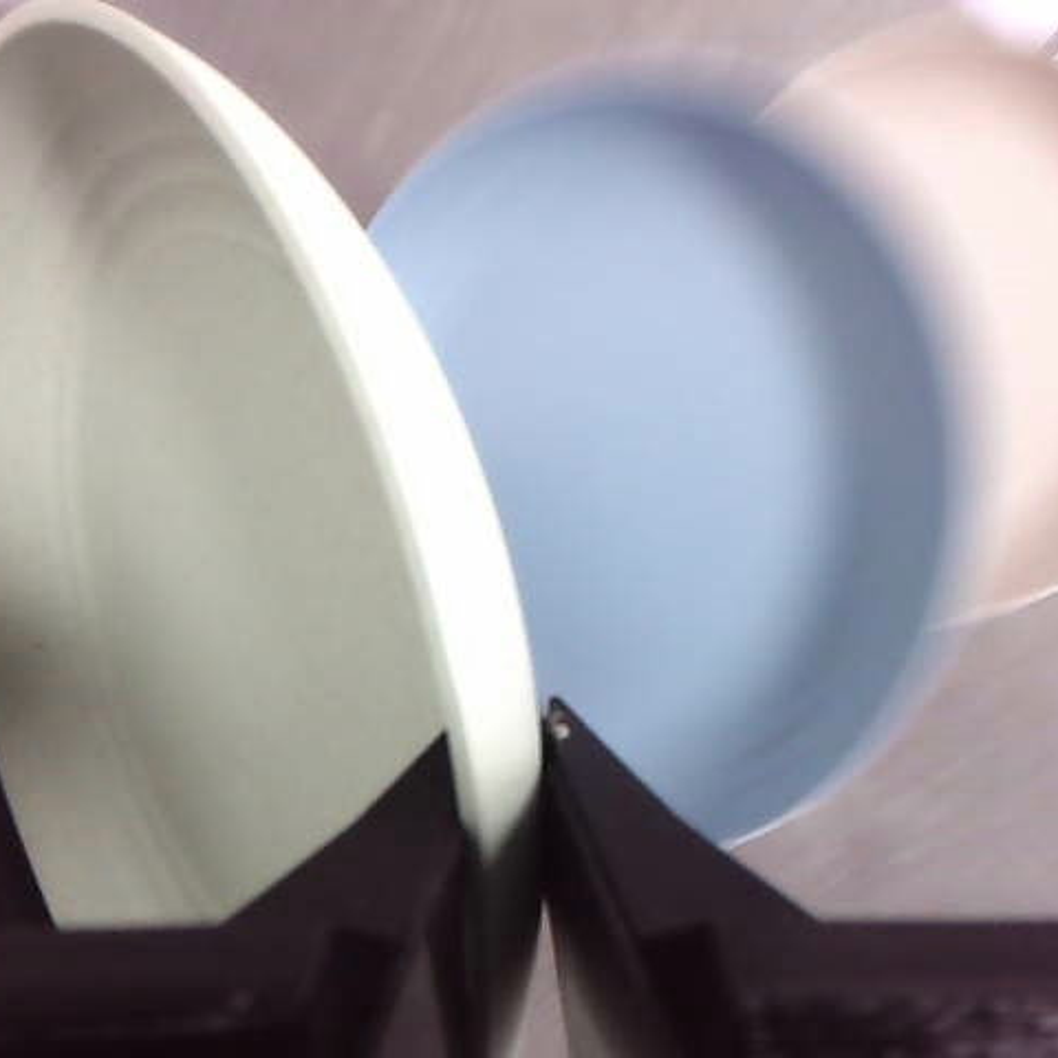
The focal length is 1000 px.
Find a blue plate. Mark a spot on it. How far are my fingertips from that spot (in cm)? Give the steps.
Where the fingertips would meet: pixel (515, 733), depth ≈ 13.3 cm
Blue plate: pixel (684, 342), depth ≈ 26.8 cm
Forward = object depth - fingertip depth = 26.8 - 13.3 = 13.5 cm
Right of the fingertips ≈ 4.5 cm
Down from the fingertips ≈ -7.7 cm
Distance = √(forward² + right² + down²) = √(13.5² + 4.5² + (-7.7)²) = 16.2 cm
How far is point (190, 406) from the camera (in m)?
0.180
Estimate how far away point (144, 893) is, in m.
0.218
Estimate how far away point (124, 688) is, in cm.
22.5
